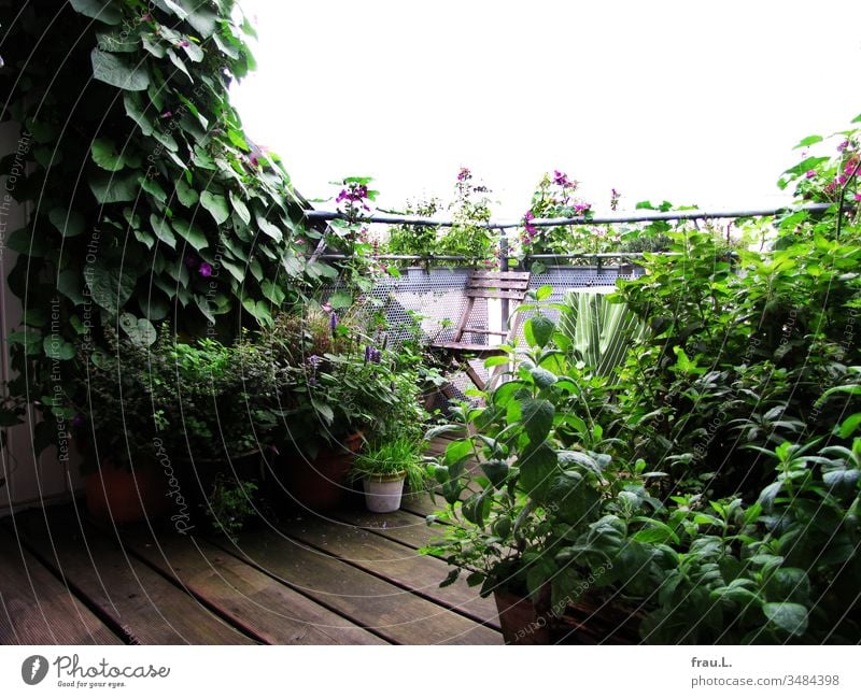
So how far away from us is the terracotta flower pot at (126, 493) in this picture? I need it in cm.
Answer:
314
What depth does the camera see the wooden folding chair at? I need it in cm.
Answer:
475
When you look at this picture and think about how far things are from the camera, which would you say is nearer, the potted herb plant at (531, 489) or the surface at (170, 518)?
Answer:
potted herb plant at (531, 489)
